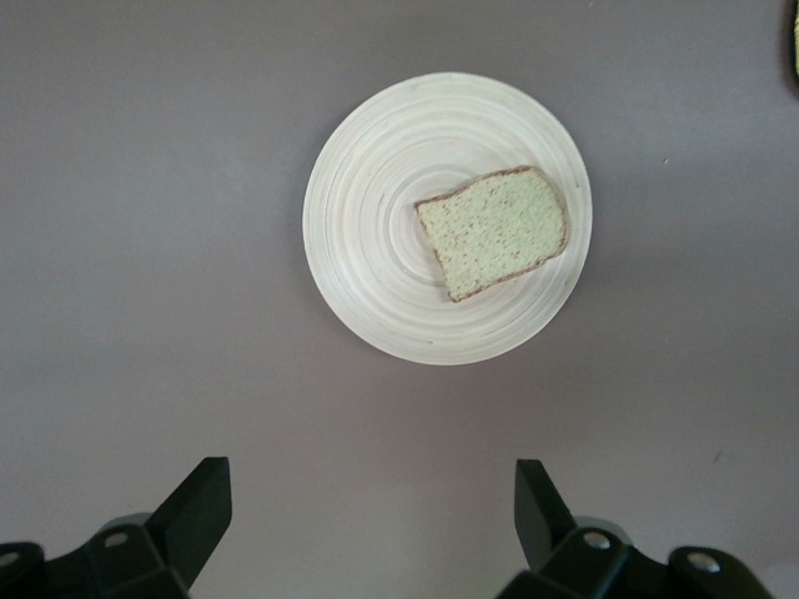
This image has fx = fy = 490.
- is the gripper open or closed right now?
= open
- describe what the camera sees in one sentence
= A slice of bread sits on a round whitish plate with a ring pattern on a plain grey surface, with two black gripper fingers at the bottom and a bit of something yellow and dark at the top right edge.
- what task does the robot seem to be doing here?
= likely picking or placing bread
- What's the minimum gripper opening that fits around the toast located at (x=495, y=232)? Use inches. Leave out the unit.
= 5.6
